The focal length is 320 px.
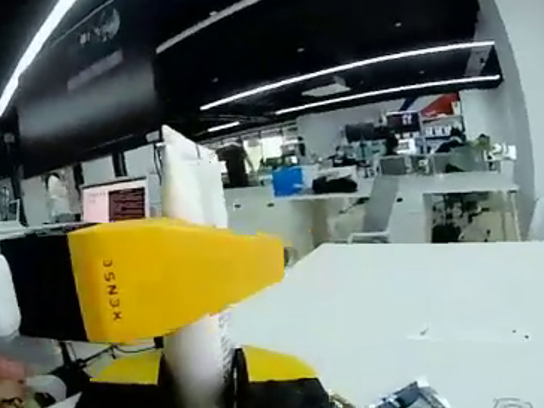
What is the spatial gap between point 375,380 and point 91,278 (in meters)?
0.518

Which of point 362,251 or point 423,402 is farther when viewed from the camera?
point 362,251

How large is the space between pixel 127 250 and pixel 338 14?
13.308 feet

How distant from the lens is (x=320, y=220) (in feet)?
10.375

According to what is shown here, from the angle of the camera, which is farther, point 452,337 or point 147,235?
point 452,337

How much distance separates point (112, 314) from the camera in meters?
0.063

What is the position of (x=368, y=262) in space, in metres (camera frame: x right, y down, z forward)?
(0.322, 0.186, 0.995)

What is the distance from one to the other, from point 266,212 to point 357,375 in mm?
2528

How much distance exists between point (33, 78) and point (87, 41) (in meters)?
0.295

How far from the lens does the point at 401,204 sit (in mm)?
2295

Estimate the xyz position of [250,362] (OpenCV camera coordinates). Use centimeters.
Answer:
(-0.5, 5.2, 9.5)

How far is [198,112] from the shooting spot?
19.239 ft

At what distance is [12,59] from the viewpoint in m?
2.188

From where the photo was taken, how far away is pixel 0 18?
1.582 metres

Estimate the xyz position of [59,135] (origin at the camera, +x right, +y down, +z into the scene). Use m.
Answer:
(-0.523, -0.180, 0.645)

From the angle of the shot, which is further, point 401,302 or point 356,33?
point 356,33

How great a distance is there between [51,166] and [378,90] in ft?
21.427

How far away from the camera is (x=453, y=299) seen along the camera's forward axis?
64.0 cm

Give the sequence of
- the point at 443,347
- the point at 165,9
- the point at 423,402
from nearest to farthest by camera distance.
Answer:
the point at 423,402
the point at 443,347
the point at 165,9

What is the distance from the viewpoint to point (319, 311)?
0.721 meters

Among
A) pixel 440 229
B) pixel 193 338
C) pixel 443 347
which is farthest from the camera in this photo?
pixel 440 229

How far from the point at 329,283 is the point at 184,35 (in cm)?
326.7

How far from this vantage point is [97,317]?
2.41 inches
